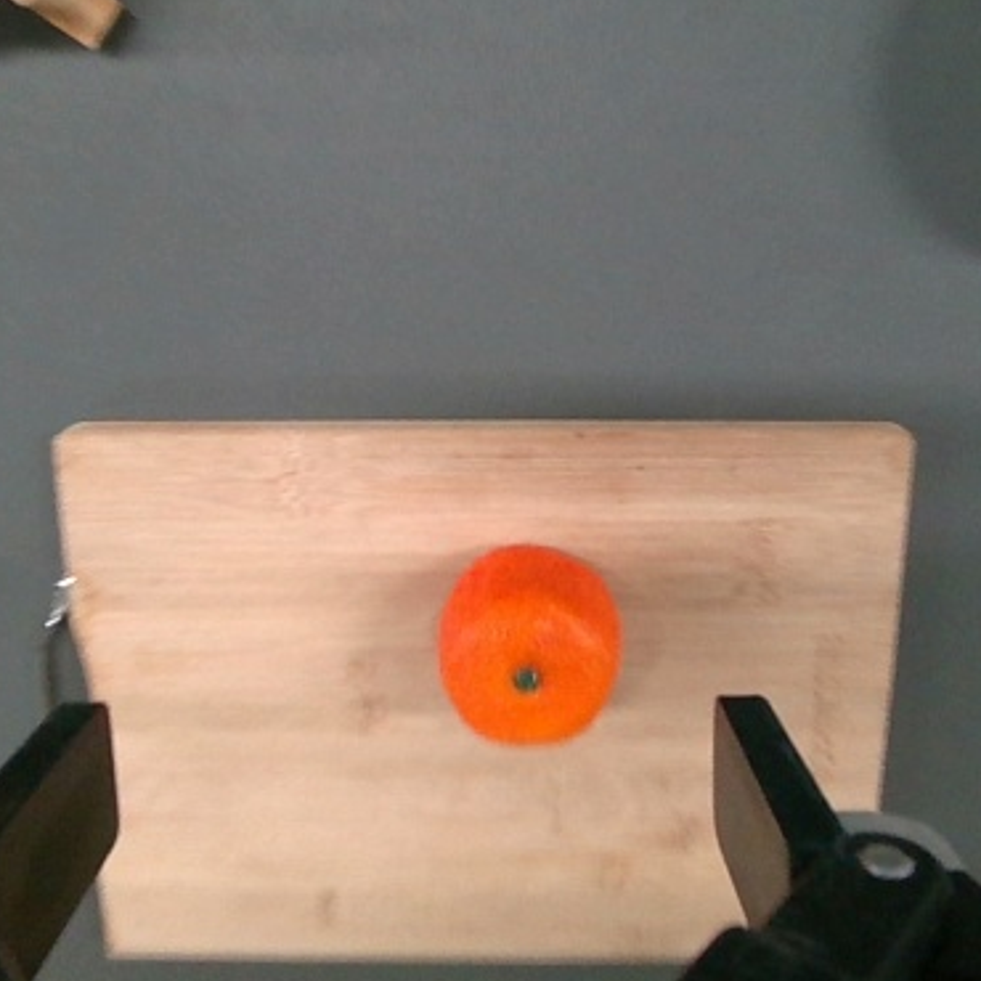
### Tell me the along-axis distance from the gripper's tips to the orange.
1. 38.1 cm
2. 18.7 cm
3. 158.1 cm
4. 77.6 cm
2

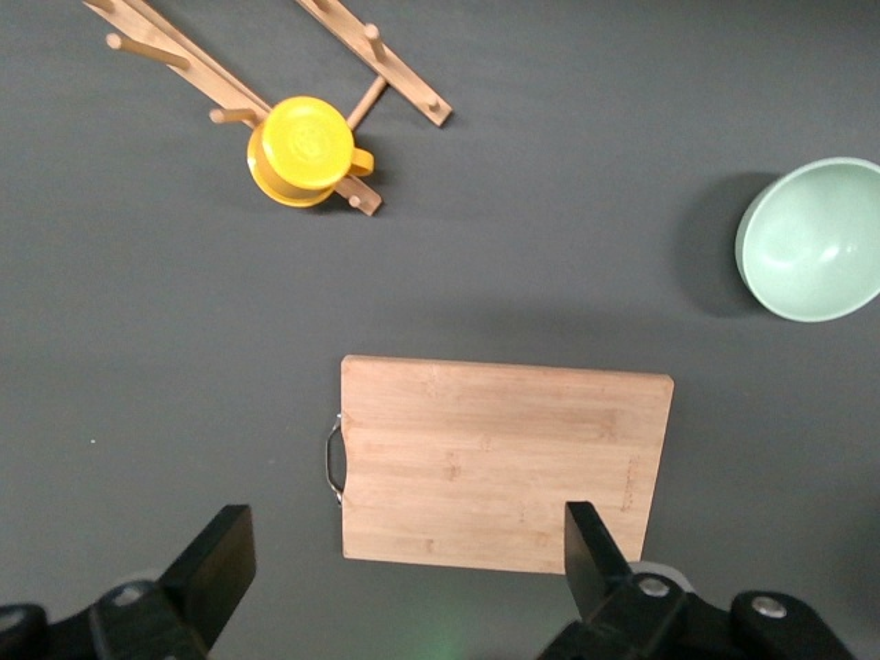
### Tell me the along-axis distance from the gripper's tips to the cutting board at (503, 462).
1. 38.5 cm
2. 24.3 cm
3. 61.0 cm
1

